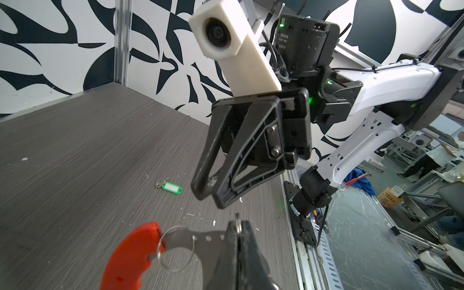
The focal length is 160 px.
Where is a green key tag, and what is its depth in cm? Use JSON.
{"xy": [170, 187], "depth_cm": 39.3}
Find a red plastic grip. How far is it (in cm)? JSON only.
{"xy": [144, 235], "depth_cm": 10.0}
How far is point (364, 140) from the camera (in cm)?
37.7
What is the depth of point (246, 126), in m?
0.126
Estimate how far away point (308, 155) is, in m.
0.156
